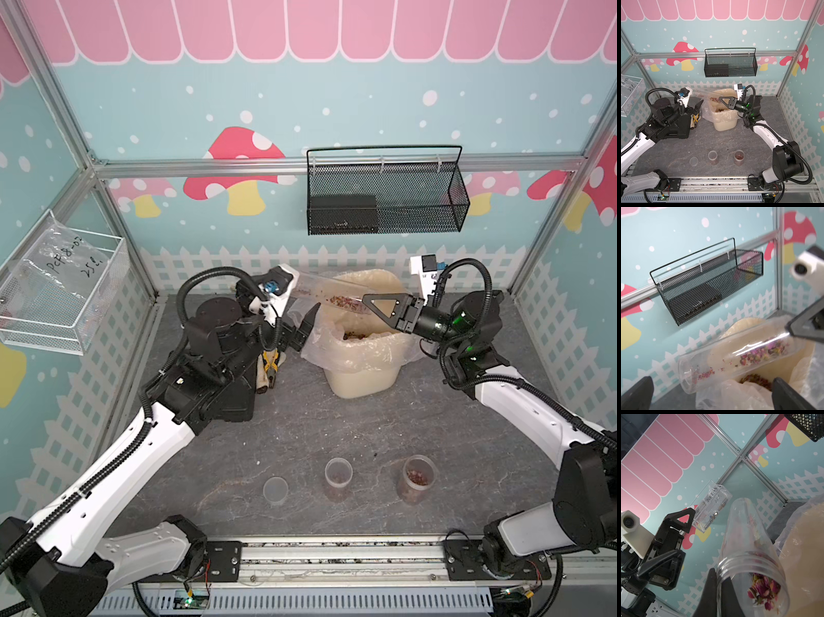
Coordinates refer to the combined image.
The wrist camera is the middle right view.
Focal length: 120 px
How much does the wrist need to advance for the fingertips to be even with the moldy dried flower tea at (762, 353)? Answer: 7.3 centimetres
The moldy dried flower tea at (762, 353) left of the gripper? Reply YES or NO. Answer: NO
